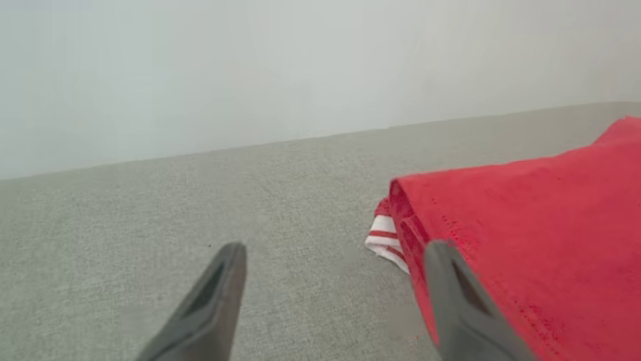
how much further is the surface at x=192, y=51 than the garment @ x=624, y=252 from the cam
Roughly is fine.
0.33 m

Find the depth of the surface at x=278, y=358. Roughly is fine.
0.19 m

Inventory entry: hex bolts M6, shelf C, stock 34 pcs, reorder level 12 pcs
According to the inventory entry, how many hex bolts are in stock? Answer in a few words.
34 pcs

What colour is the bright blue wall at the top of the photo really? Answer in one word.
White

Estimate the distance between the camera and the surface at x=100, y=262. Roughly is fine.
0.25 m

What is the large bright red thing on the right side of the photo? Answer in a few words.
a folded piece of cloth

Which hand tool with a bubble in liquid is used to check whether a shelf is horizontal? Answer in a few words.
a spirit level

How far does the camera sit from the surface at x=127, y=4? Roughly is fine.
0.49 m

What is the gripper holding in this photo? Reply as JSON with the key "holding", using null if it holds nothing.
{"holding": null}

